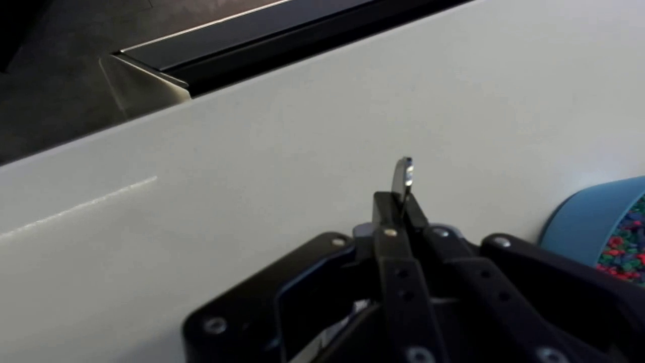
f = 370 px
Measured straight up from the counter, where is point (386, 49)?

Its height is 0 millimetres.

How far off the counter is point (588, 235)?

Its height is 52 millimetres.

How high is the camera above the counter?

It's 223 millimetres up.

